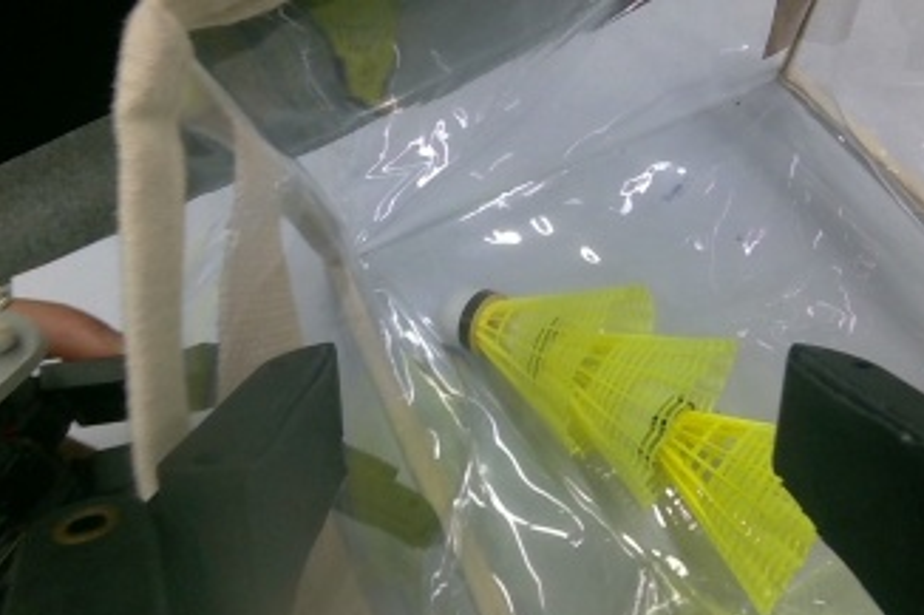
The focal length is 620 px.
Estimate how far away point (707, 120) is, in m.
0.300
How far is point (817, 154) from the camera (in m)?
0.285
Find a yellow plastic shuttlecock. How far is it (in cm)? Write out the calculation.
Position in the image: (607, 381)
Edges: (486, 296), (676, 414)
Size in the image = √((676 - 486)² + (414 - 296)²) = 224 px
Actual size ≈ 8.5 cm
Depth = focal length · actual size / size in the image = 620 · 8.5 / 224 = 23.5 cm
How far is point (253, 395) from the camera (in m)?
0.083
